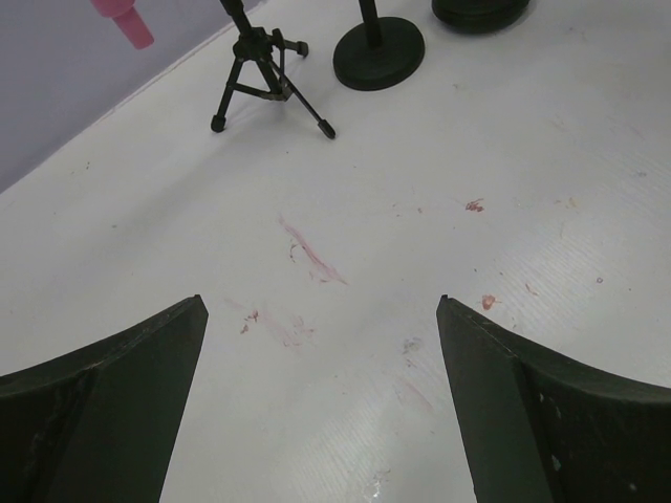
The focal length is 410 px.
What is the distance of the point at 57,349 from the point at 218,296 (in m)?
0.194

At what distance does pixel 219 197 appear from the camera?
467 mm

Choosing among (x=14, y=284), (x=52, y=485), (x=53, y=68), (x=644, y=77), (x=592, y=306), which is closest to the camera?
(x=52, y=485)

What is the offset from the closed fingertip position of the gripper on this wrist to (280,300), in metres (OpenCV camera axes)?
(-0.048, 0.023, 0.241)

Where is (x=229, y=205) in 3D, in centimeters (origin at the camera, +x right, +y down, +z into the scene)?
(-12.2, -5.6, 45.7)

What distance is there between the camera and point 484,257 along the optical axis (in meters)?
0.354

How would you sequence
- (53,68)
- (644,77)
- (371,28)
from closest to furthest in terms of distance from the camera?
(644,77) < (371,28) < (53,68)

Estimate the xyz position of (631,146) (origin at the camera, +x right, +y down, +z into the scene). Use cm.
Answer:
(26.1, -9.8, 36.1)

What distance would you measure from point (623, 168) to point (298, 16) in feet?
1.505

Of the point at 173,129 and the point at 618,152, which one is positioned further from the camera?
the point at 173,129

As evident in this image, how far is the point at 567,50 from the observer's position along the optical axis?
42.4 cm

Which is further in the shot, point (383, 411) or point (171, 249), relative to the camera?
point (171, 249)

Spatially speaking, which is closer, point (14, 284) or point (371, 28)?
point (371, 28)

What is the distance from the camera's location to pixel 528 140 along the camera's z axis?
1.282 feet

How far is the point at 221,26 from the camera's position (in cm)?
62.0

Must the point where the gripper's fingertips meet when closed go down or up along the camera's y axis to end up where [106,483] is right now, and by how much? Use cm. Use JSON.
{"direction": "down", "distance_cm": 3.0}

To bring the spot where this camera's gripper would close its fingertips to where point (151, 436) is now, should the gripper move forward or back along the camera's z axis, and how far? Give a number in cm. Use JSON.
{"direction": "back", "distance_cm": 4.1}

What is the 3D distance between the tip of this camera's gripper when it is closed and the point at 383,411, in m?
0.206

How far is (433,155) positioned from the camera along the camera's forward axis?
41.3 centimetres

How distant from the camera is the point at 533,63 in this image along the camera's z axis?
42.8 centimetres

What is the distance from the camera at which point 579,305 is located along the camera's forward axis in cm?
31.7

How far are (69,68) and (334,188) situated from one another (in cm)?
41.8

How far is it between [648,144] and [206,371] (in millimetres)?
446

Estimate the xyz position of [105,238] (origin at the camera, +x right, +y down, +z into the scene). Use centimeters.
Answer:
(-27.9, -2.2, 48.8)

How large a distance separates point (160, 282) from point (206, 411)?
0.495ft

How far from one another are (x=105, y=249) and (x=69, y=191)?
13.4cm

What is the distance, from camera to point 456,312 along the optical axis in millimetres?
128
